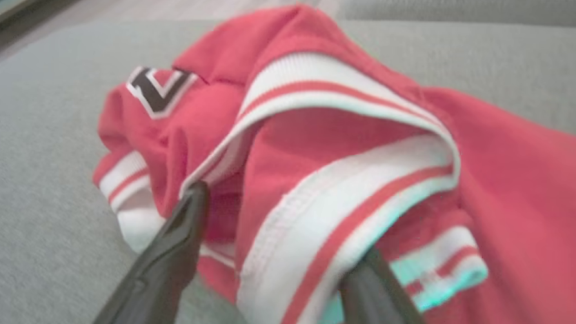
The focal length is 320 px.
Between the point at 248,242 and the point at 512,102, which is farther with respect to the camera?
the point at 512,102

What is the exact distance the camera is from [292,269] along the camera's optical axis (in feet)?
0.253

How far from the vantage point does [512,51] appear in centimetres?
21.8

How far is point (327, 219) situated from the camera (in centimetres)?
7.8

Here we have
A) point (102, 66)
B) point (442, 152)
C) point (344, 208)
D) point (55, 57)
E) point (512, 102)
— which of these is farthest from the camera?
point (55, 57)

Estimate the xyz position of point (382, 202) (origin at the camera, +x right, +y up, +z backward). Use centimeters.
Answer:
(2.4, -1.0, -8.4)

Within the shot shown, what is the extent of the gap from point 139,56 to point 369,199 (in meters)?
0.289

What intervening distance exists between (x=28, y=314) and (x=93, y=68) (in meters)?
0.238

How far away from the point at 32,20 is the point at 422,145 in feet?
7.714

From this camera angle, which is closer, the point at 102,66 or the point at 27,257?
the point at 27,257

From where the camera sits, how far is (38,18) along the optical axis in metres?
1.696

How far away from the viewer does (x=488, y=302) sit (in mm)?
109

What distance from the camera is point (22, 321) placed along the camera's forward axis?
0.436ft

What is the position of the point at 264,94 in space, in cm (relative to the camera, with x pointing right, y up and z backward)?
(-0.7, 1.9, -8.8)

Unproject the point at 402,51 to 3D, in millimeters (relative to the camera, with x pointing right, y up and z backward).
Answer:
(80, 78, -232)

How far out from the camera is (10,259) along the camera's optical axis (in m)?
0.156

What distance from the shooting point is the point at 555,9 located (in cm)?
34.6

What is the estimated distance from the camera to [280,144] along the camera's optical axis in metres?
0.087

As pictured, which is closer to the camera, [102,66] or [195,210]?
[195,210]

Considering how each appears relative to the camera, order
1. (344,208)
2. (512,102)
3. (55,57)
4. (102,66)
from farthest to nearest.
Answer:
(55,57)
(102,66)
(512,102)
(344,208)

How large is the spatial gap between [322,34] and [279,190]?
0.159 feet

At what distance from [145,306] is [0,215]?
19.0 centimetres
